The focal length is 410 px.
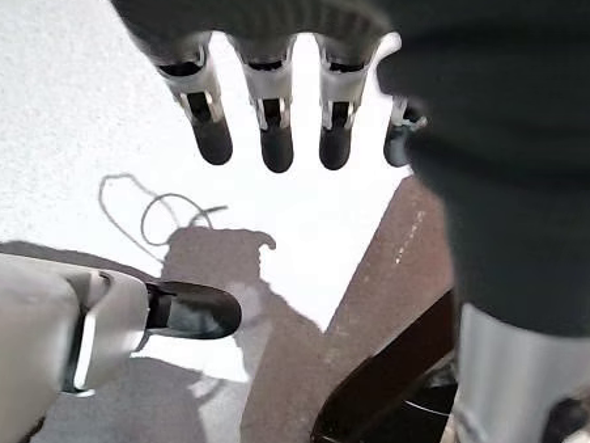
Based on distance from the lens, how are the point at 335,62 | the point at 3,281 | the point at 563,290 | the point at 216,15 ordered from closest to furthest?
1. the point at 563,290
2. the point at 216,15
3. the point at 335,62
4. the point at 3,281

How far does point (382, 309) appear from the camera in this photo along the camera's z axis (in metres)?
0.594

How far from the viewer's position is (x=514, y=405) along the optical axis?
0.074 meters

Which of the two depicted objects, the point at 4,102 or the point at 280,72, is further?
the point at 4,102

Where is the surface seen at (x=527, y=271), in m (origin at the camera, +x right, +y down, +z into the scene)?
(0.035, 0.008, 0.062)

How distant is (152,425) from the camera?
50.1cm

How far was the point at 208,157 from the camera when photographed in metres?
0.179

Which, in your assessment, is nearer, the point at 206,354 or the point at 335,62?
the point at 335,62

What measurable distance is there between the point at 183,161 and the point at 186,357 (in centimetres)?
26.6

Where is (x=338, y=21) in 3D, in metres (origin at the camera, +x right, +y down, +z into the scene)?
(0.008, -0.038, 0.085)

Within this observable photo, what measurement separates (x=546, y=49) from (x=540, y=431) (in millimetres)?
66

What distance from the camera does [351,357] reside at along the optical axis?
572 millimetres

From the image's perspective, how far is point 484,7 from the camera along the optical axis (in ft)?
0.171

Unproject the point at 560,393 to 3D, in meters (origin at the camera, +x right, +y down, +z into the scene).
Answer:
(0.046, 0.030, 0.069)

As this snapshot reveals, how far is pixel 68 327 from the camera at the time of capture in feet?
0.808

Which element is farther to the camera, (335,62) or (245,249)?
(245,249)

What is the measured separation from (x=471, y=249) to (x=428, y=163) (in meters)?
0.016

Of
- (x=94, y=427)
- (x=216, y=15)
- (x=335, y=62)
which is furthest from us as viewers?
(x=94, y=427)

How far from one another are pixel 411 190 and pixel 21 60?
558mm

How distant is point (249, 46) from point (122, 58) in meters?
0.537

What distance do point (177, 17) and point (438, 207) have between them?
60.8cm

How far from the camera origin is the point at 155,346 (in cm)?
52.0

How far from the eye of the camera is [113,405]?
496mm
